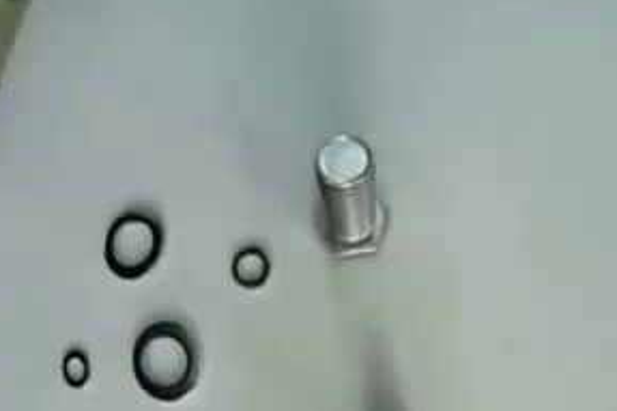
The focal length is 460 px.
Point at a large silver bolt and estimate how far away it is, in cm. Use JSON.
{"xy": [347, 177], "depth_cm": 13.7}
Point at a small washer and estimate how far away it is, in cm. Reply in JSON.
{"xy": [252, 267], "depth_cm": 19.8}
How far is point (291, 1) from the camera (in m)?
0.238
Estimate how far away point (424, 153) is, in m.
0.213
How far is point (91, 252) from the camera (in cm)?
19.9
